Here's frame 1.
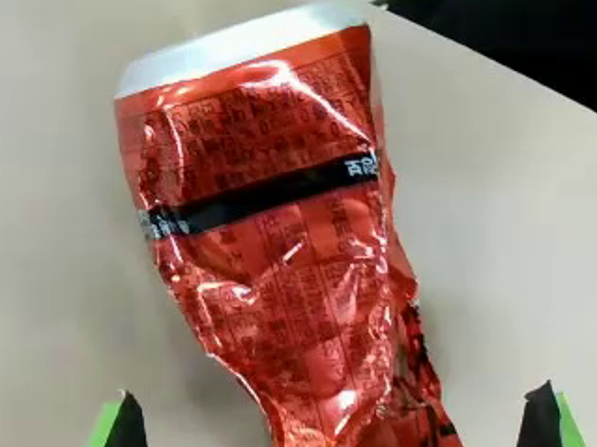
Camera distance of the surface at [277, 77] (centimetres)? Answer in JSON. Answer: {"value_cm": 11.0}
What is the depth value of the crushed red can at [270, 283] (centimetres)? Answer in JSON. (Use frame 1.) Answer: {"value_cm": 12.0}
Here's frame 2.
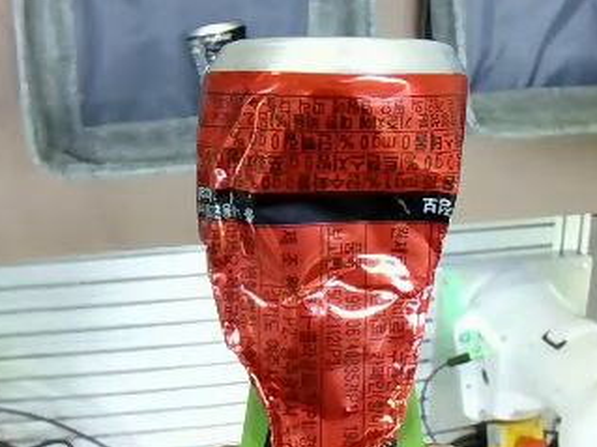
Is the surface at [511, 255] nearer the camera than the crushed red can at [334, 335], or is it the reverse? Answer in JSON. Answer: {"value": "crushed red can at [334, 335]"}
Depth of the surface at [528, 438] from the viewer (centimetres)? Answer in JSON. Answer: {"value_cm": 88.2}
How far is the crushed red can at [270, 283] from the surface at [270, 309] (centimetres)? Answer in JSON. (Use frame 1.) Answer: {"value_cm": 0.5}
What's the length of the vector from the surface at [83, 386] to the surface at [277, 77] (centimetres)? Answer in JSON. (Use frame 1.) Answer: {"value_cm": 9.4}
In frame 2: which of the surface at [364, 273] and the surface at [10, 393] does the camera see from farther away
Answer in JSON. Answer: {"value": "surface at [10, 393]"}
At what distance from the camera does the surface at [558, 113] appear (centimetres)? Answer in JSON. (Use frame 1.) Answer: {"value_cm": 17.2}
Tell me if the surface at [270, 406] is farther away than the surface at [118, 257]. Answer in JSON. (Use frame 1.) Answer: {"value": false}
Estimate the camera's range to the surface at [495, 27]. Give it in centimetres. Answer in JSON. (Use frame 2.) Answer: {"value_cm": 63.7}
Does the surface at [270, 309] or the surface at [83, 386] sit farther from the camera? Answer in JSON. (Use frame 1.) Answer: {"value": "surface at [83, 386]"}
